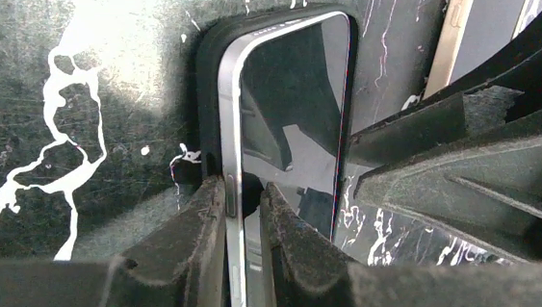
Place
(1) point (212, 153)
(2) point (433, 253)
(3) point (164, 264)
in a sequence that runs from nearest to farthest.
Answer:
1. (3) point (164, 264)
2. (1) point (212, 153)
3. (2) point (433, 253)

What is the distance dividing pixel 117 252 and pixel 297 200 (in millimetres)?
78

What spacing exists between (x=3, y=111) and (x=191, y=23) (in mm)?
59

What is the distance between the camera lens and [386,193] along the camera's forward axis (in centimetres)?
16.8

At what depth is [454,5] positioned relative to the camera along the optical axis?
0.722ft

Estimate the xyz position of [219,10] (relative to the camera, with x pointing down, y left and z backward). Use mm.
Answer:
(-47, 17, -134)

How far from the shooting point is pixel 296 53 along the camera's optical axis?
14.7 cm

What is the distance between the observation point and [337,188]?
21.2cm

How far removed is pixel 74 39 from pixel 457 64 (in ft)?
0.669

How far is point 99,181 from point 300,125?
0.256ft

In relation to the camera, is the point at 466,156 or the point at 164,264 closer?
the point at 164,264

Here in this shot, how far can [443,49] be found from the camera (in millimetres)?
230

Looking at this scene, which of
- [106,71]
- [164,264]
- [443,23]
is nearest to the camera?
[164,264]

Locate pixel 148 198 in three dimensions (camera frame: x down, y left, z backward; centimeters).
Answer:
(1.6, 4.3, -14.6)

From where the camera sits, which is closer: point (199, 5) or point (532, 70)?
point (199, 5)

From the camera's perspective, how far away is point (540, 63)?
171 mm

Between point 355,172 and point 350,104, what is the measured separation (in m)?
0.050

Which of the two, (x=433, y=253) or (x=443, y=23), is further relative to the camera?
(x=433, y=253)

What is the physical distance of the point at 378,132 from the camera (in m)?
0.191

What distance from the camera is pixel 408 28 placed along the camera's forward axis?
210mm

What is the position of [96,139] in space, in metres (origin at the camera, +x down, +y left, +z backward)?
(-0.004, 0.053, -0.124)

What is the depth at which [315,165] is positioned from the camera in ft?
0.609

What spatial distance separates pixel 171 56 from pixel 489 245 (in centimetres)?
14.4
